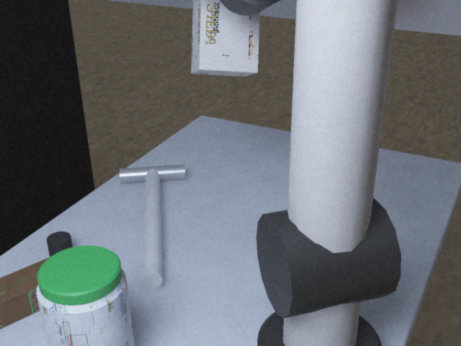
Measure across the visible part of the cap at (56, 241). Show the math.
Real size ~ 3.2 cm
Edge pixels: (48, 246), (70, 236)
Size in pixels = sqrt((70 - 48)**2 + (246 - 236)**2) = 24 px
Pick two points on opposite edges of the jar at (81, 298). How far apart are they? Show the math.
Real size ~ 8.4 cm
Edge pixels: (39, 304), (127, 293)
Size in pixels = sqrt((127 - 39)**2 + (304 - 293)**2) = 89 px
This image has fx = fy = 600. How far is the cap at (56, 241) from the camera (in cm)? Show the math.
Distance = focal length * real size / size in pixels = 600 * 3.2 / 24 = 80.0 cm
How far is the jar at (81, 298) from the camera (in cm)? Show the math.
Distance = focal length * real size / size in pixels = 600 * 8.4 / 89 = 56.6 cm
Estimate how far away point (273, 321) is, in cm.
66.4
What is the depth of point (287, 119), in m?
3.334
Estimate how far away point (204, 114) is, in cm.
342.1
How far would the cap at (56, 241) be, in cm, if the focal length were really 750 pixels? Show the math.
Distance = focal length * real size / size in pixels = 750 * 3.2 / 24 = 100.0 cm
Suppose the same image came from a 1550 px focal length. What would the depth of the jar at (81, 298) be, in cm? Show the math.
Distance = focal length * real size / size in pixels = 1550 * 8.4 / 89 = 146.3 cm
